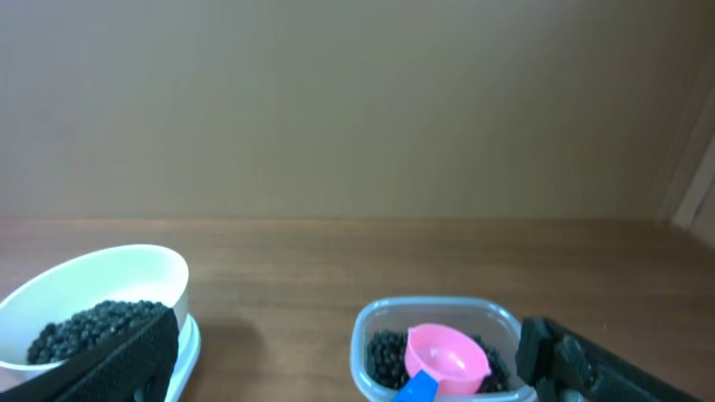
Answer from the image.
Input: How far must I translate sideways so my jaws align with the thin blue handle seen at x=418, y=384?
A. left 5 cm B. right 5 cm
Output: B
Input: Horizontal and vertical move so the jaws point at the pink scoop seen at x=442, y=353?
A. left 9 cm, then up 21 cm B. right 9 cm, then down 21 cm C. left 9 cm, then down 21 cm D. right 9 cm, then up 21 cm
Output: B
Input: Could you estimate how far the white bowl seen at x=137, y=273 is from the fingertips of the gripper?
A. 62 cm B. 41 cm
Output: B
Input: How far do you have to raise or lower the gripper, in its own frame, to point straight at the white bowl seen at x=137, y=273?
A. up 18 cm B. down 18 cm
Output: B
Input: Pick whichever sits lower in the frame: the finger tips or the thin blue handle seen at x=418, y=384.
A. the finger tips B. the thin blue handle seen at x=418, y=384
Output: B
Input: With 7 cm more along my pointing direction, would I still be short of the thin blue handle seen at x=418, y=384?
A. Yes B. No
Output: A
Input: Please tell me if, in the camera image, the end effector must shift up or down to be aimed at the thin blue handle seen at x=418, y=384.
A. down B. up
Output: A
